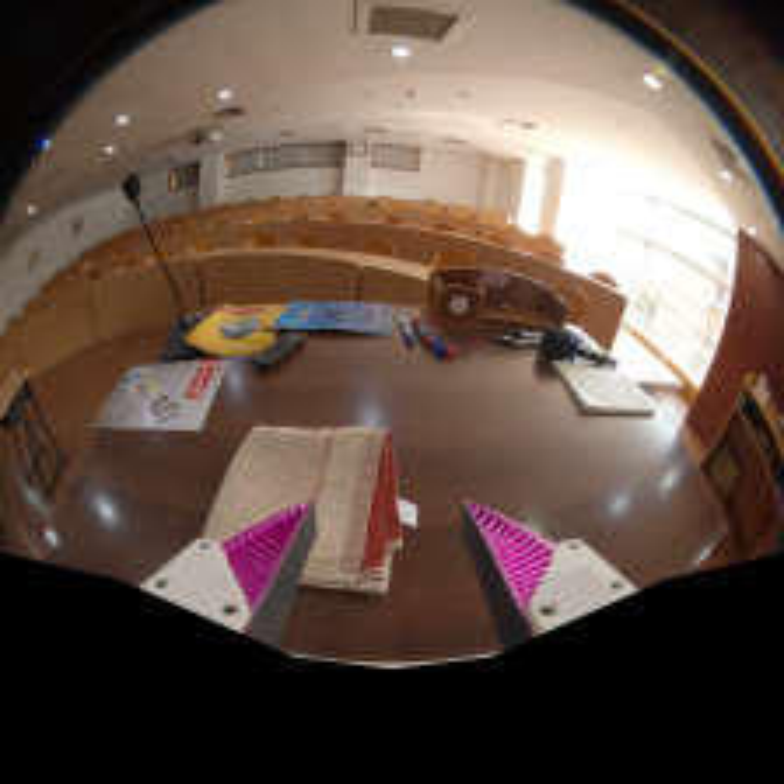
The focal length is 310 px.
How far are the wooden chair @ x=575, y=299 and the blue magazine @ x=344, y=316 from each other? About 1.944m.
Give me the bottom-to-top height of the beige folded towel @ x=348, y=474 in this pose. Its top is 0.057m up.
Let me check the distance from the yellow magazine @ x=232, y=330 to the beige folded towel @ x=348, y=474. 0.513m or so.
